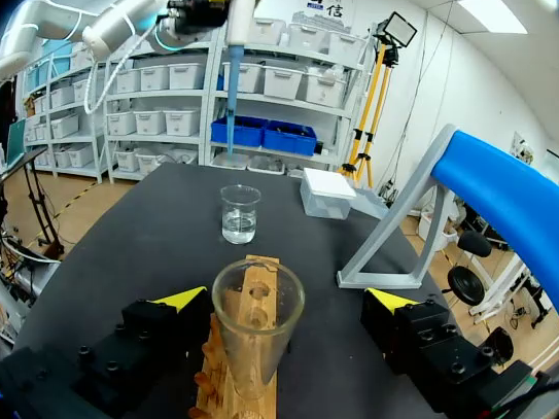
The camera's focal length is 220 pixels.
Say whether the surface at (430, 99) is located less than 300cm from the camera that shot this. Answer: Yes.
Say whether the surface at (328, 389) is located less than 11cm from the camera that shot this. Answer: No.
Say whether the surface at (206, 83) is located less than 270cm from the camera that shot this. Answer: Yes.
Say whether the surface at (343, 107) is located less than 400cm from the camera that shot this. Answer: Yes.
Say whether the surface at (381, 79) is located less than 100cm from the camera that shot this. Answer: No.
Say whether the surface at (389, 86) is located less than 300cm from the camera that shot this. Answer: Yes.
